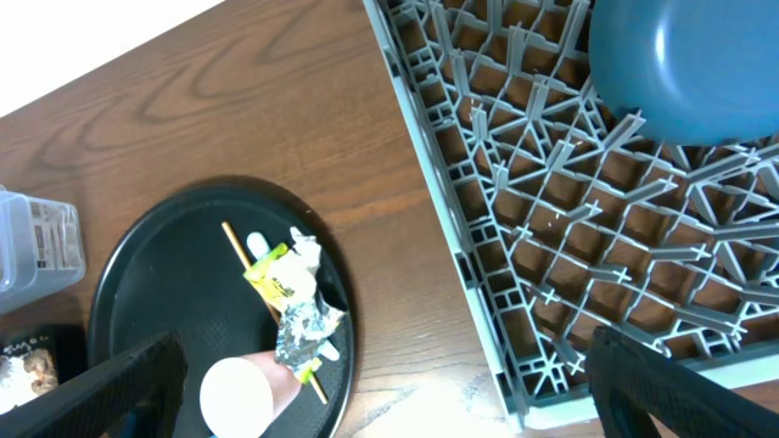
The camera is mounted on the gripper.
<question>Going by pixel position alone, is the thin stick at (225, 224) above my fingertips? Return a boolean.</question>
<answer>True.</answer>
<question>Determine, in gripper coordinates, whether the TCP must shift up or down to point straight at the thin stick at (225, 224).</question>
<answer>Down.</answer>
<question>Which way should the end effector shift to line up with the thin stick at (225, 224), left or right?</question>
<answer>Left.</answer>
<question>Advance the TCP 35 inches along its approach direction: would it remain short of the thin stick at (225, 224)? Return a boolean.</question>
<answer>False</answer>
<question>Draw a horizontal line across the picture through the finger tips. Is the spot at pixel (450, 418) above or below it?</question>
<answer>Below.</answer>
